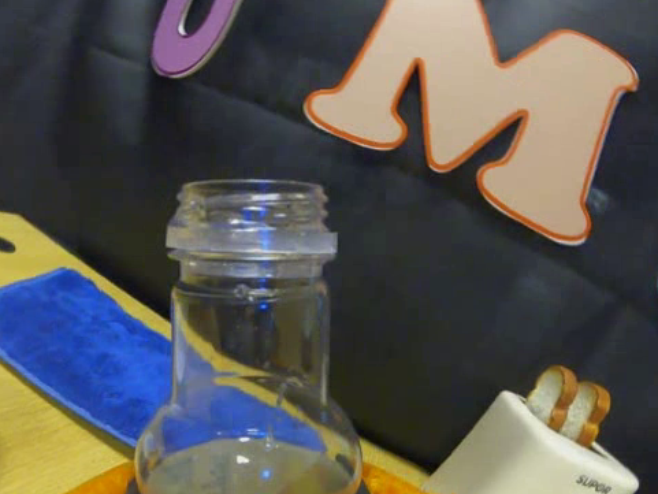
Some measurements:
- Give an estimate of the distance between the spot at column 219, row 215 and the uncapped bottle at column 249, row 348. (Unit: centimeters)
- The 3D distance between the spot at column 219, row 215 and the uncapped bottle at column 249, row 348 comes to 3.4cm.
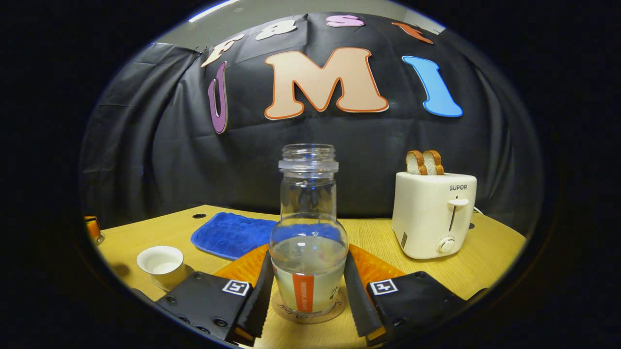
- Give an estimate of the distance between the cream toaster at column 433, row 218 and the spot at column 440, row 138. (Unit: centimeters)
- The 3D distance between the cream toaster at column 433, row 218 and the spot at column 440, row 138 comes to 32.7cm.
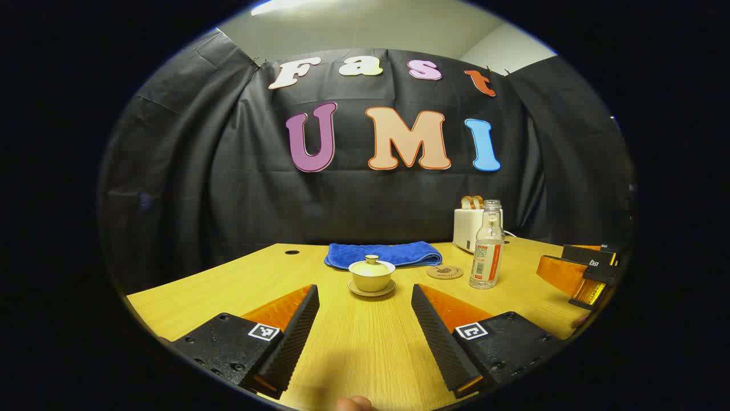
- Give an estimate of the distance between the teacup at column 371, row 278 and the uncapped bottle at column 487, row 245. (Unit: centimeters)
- The 3D distance between the teacup at column 371, row 278 and the uncapped bottle at column 487, row 245 comes to 21.5cm.
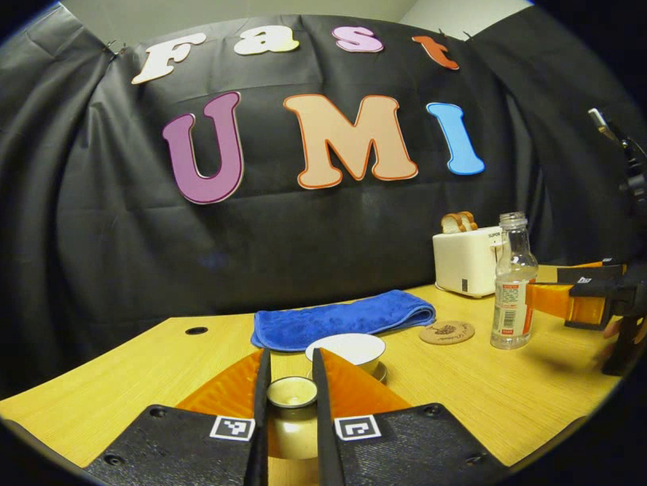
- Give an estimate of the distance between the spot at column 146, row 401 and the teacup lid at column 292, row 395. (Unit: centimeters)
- The 3D distance between the spot at column 146, row 401 and the teacup lid at column 292, row 395 comes to 24.9cm.
